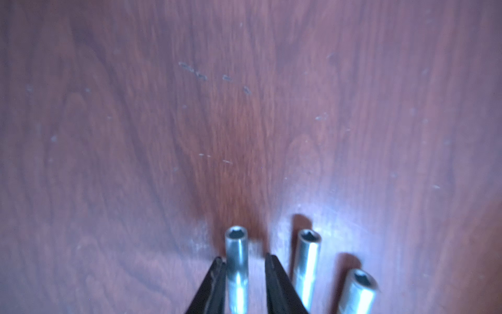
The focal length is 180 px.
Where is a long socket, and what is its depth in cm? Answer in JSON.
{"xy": [309, 238], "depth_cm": 9.2}
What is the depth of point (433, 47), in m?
0.079
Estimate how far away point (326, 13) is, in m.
0.074
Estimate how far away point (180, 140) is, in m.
0.085
